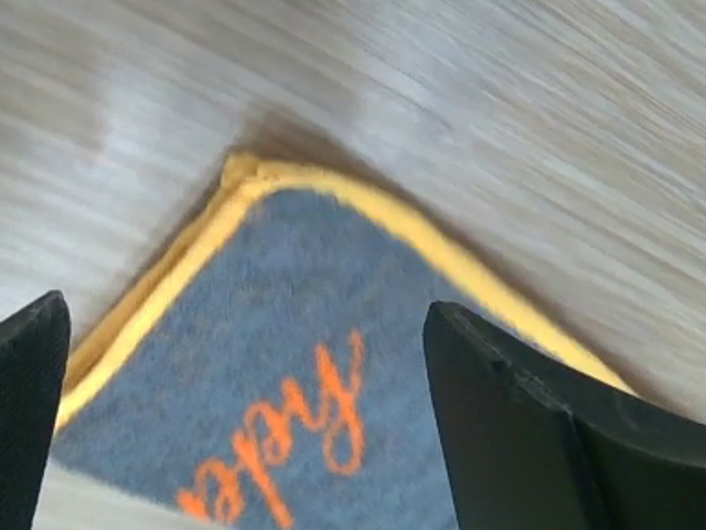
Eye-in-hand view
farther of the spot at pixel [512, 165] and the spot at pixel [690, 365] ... spot at pixel [690, 365]
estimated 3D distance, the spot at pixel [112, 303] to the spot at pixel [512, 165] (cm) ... 11.3
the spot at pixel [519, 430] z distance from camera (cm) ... 10.2
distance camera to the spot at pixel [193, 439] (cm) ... 23.0
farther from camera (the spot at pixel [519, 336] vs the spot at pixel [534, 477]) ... spot at pixel [519, 336]
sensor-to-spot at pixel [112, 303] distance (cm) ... 19.5
